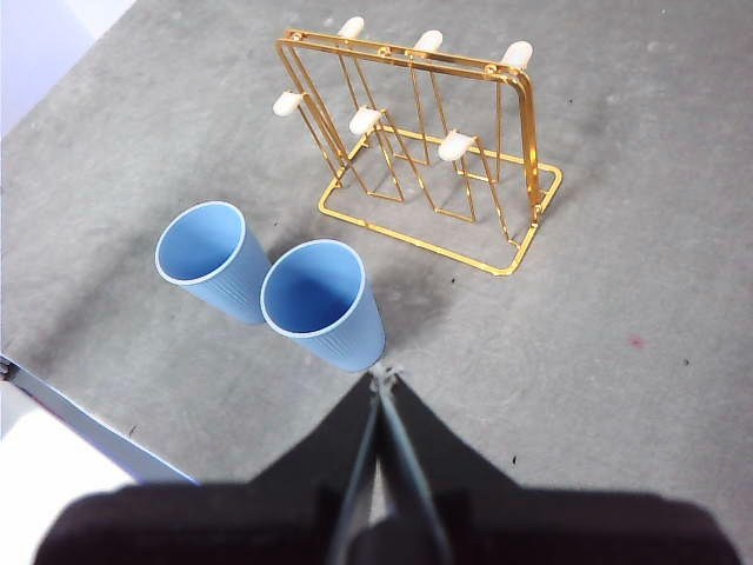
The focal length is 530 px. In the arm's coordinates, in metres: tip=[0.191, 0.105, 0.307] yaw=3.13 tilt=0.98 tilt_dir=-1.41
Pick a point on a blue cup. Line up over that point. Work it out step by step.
Blue cup: pixel (318, 299)
Where the gripper would land: (483, 547)
Error right in the image ≈ -0.117 m
Error up in the image ≈ 0.184 m
Image right, in the arm's axes = (cos(yaw), sin(yaw)) = (cos(3.13), sin(3.13)) = (-1.000, 0.012)
Image up, in the arm's axes = (-sin(yaw), cos(yaw)) = (-0.012, -1.000)
Move = error right × image right + error up × image up = -0.117 × (-1.000, 0.012) + 0.184 × (-0.012, -1.000) = (0.115, -0.185) m
Goal = tip + move = (0.191, 0.105) + (0.115, -0.185) = (0.306, -0.080) m
Length of the move = √(0.115² + (-0.185)²) = 0.218 m
Lined up before the move (within 0.02 m)? 0.218 ≥ 0.02, so no
